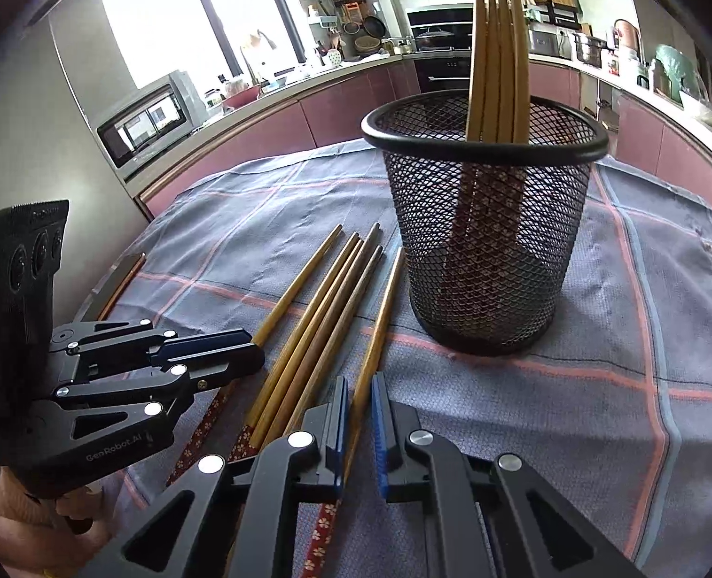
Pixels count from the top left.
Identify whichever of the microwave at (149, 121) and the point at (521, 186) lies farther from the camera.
the microwave at (149, 121)

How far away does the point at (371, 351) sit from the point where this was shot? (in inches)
5.3 inches

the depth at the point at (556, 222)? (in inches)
2.9 inches

